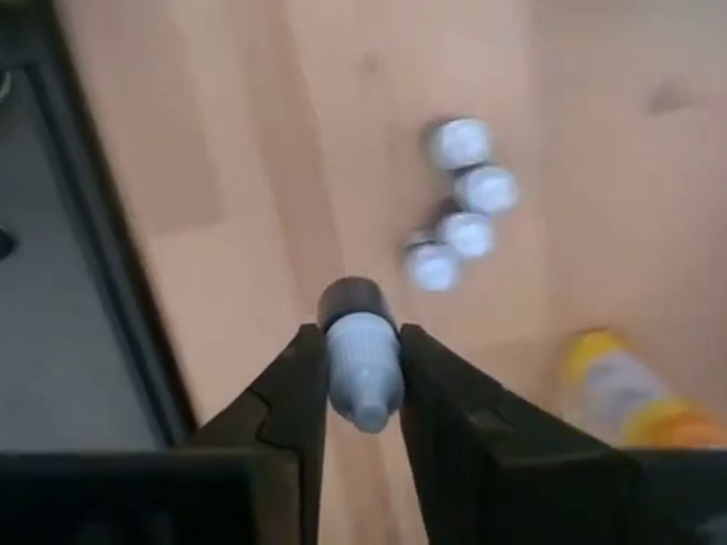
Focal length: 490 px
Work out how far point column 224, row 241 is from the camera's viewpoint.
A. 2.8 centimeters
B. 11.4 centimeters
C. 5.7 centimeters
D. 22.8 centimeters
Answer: D
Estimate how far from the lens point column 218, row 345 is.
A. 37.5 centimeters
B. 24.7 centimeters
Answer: B
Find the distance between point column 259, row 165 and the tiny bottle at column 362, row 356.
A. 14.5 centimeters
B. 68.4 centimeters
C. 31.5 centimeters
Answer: A
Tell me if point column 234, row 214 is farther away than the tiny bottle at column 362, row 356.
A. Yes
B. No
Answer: A
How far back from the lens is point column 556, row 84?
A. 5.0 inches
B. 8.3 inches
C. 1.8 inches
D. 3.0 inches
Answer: B
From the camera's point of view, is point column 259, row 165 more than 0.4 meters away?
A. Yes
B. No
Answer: B
